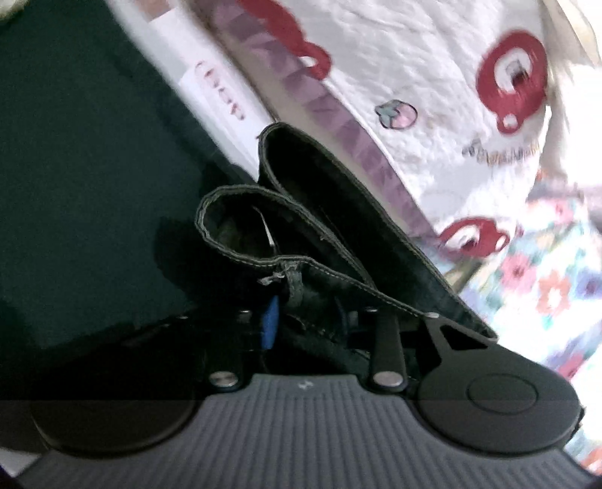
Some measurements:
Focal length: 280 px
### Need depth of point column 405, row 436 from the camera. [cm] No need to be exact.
4 centimetres

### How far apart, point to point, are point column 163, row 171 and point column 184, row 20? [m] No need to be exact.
0.23 metres

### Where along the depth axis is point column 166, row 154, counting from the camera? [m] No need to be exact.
0.19 metres

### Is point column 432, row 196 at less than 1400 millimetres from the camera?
yes

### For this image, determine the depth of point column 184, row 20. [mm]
244 millimetres

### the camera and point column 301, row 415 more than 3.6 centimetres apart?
yes

